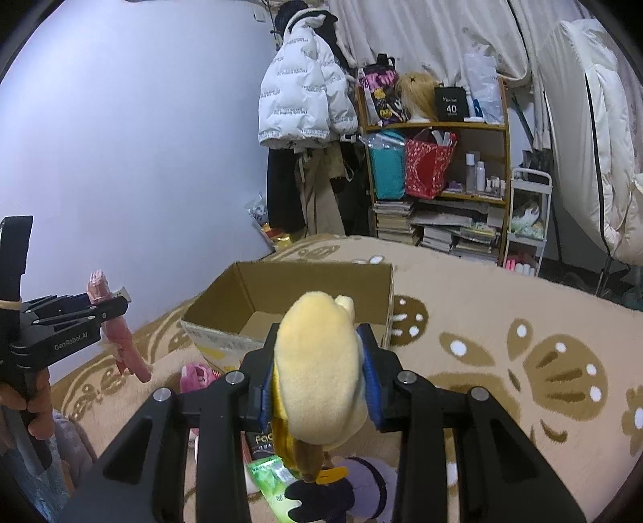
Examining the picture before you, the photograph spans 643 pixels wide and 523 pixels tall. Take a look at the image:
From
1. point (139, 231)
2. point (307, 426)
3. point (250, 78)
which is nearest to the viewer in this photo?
point (307, 426)

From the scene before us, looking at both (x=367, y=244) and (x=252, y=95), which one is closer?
(x=367, y=244)

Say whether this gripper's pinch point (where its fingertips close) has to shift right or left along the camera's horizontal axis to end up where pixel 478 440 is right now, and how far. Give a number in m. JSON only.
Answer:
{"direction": "right", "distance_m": 0.040}

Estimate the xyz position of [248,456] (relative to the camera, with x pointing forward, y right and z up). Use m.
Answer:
(0.188, -0.072, -0.189)

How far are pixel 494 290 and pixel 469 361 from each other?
0.621 ft

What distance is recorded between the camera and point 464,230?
3.298 ft

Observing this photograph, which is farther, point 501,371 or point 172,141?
point 172,141

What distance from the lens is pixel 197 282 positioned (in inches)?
48.82

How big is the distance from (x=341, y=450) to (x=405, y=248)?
0.48 metres

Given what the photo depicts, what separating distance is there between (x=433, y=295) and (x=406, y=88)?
1.00m

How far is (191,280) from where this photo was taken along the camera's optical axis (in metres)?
1.21

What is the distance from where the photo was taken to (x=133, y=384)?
29.3cm

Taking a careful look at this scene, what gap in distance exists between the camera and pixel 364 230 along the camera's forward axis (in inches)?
52.43

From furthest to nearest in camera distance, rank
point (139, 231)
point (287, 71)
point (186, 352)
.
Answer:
point (139, 231) > point (287, 71) > point (186, 352)

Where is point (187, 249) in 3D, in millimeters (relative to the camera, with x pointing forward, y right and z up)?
(1161, -691, 90)

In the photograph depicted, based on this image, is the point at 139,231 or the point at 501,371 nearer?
the point at 501,371

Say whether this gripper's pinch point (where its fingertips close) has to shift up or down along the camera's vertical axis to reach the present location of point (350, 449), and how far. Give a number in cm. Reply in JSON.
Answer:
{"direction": "down", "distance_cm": 15.6}

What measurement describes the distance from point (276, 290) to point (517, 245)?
108.9 centimetres

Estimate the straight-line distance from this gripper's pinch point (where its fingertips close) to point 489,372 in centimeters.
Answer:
26.2

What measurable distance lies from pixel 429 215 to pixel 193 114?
51.48 inches

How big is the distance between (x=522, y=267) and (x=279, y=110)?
1.27 m

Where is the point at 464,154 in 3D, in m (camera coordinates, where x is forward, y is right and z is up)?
(0.979, 0.706, 0.553)

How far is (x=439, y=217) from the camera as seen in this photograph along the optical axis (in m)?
1.08

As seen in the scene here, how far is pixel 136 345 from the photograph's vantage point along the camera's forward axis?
402 millimetres

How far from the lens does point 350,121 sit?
97.7 cm

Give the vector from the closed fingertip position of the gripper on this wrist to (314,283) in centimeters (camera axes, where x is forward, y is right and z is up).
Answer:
(22.0, -1.0, 1.3)

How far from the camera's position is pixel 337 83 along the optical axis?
2.879ft
